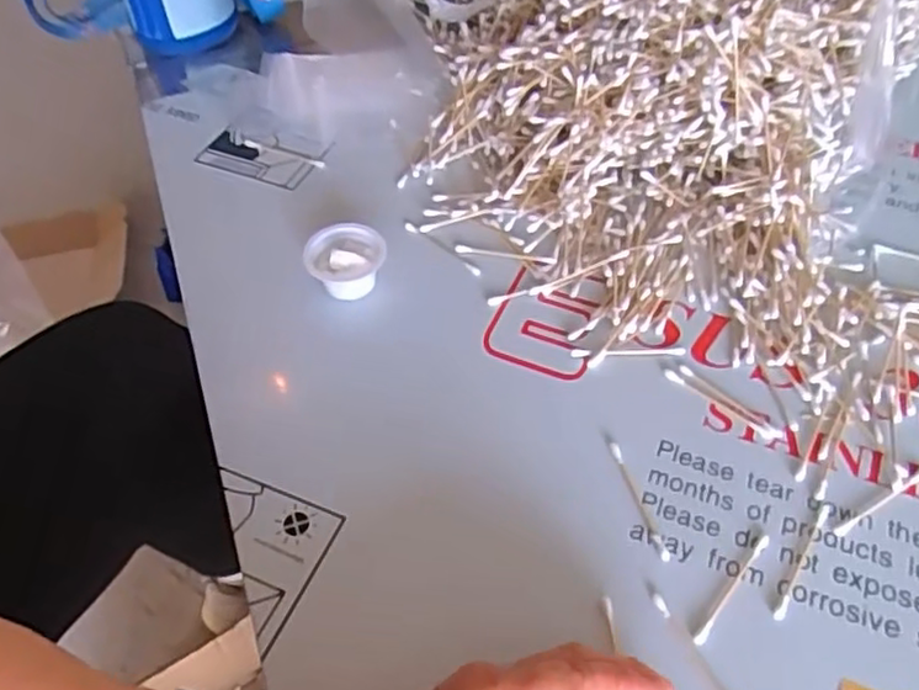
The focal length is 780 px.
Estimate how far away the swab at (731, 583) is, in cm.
40.4
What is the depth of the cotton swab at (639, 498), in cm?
43.6
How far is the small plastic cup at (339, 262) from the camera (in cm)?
53.3
